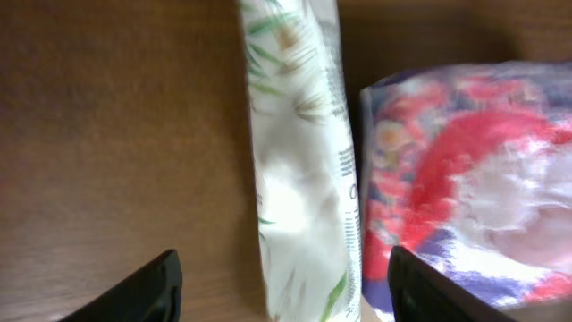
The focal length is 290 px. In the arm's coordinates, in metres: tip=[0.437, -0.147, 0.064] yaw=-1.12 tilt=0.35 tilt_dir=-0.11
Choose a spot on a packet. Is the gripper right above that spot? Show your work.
Packet: at (302, 144)
Going straight down, the gripper lands at: (268, 222)
Gap right in the image ≈ 0.013 m
Gap up in the image ≈ 0.036 m
Image right, in the arm's axes = (cos(yaw), sin(yaw)) = (cos(-1.12), sin(-1.12)) = (0.436, -0.900)
Image up, in the arm's axes = (-sin(yaw), cos(yaw)) = (0.900, 0.436)
Move = gap right * image right + gap up * image up = 0.013 * (0.436, -0.900) + 0.036 * (0.900, 0.436) = (0.038, 0.004) m
Goal = tip + move = (0.437, -0.147) + (0.038, 0.004) = (0.475, -0.143) m
Distance to move = sqrt(0.038^2 + 0.004^2) = 0.038 m
Lined up (within 0.02 m)? 0.038 >= 0.02, so no
